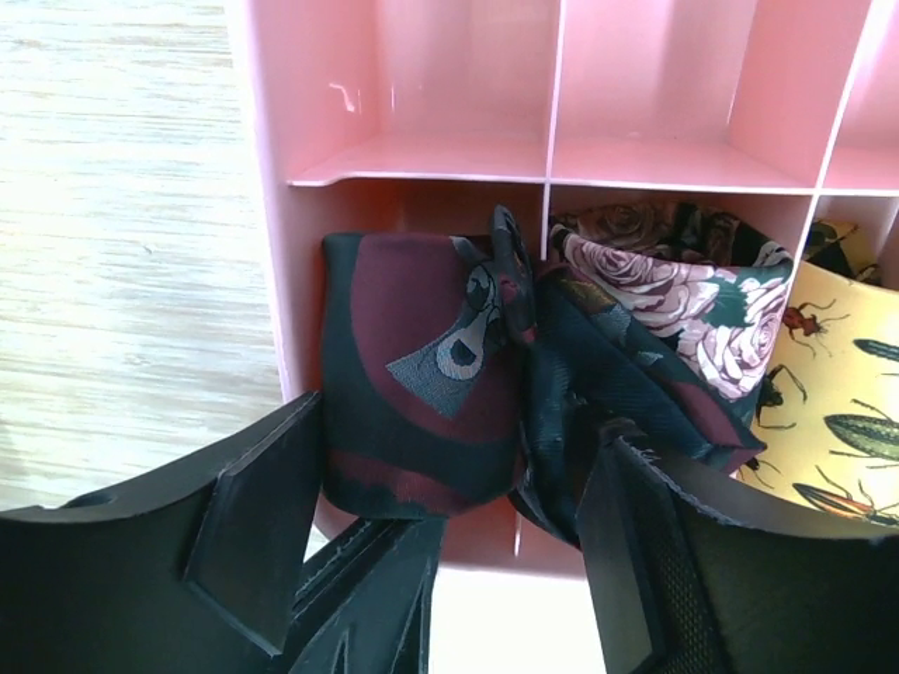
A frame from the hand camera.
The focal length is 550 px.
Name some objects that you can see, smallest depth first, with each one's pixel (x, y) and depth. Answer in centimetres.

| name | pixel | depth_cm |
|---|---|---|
| rose print fabric | [701, 280] | 11.4 |
| dark folded fabric | [426, 337] | 12.4 |
| pink plastic organizer box | [372, 115] | 17.8 |

